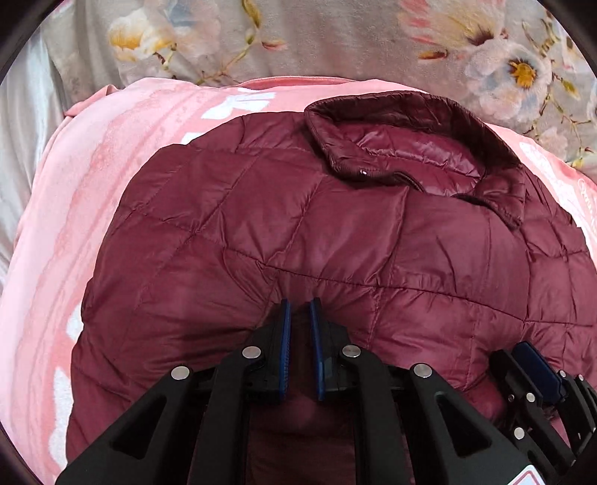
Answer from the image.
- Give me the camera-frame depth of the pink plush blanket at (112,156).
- 20.5 cm
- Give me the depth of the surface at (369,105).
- 20.1 cm
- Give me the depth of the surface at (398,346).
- 9.8 cm
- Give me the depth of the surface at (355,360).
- 7.2 cm
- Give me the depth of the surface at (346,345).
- 8.0 cm
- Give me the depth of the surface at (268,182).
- 16.5 cm
